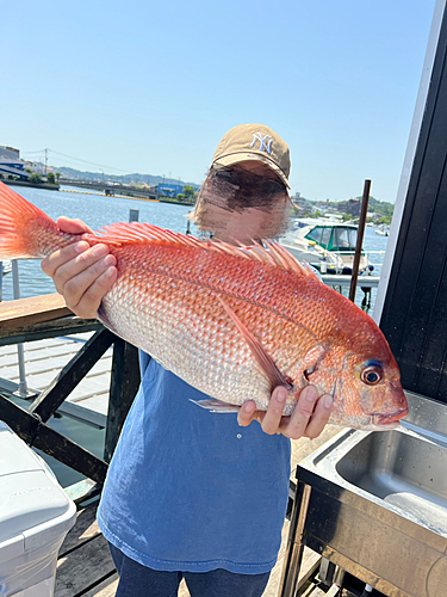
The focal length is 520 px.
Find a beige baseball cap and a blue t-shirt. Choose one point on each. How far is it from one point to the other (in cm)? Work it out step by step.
Beige baseball cap: at (254, 148), depth ~ 120.0 cm
Blue t-shirt: at (193, 485), depth ~ 117.2 cm
Gap in the image plane ~ 77.4 cm
Depth gap = 120.0 - 117.2 = 2.8 cm
Distance = sqrt(gap in the image plane**2 + depth gap**2) = sqrt(77.4**2 + 2.8**2) = 77.5 cm
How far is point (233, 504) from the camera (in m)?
1.175
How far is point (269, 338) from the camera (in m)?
1.016
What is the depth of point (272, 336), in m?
1.017
